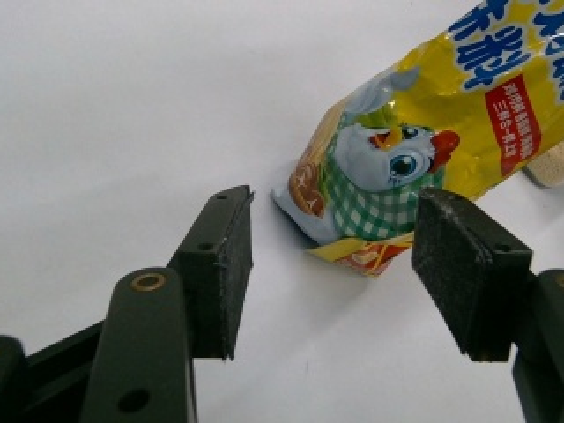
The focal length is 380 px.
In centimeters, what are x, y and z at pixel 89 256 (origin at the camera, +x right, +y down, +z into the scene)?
(-8.2, 1.9, 16.5)

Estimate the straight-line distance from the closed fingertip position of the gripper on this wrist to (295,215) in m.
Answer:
0.080

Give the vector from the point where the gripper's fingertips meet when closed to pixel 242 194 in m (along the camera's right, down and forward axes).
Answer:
(-0.025, -0.007, -0.006)

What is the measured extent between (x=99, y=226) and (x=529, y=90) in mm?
173

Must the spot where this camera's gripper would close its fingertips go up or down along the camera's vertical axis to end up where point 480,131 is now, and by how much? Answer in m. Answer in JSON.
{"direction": "up", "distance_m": 0.029}

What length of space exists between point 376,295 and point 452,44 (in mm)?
128

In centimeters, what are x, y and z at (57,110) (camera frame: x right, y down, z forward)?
(-10.8, -4.9, 18.7)

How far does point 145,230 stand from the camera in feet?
0.585

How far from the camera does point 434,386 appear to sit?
0.197 metres

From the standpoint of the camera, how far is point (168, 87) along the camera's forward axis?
21.7cm

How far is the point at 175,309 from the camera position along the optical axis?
0.216 feet

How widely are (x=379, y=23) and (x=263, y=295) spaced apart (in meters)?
0.266

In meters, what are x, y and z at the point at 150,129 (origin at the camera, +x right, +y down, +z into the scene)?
(-0.068, -0.043, 0.201)

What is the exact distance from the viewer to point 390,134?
0.146 metres

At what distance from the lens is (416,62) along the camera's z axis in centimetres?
14.5

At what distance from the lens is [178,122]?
0.687ft

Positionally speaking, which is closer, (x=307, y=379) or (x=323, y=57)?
(x=307, y=379)

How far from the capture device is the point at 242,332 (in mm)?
173

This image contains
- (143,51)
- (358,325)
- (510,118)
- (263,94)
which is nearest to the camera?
(510,118)

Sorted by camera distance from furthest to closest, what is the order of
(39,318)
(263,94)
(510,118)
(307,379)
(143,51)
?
(263,94)
(143,51)
(307,379)
(39,318)
(510,118)

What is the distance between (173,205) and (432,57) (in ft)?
0.429

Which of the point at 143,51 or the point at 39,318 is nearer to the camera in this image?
the point at 39,318

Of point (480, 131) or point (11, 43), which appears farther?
point (11, 43)

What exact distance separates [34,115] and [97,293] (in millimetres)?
91

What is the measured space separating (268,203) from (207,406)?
3.98 inches

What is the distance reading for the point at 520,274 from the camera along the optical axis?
0.071 m

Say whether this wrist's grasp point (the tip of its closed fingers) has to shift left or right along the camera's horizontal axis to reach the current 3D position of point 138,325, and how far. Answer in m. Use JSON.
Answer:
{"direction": "left", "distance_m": 0.037}
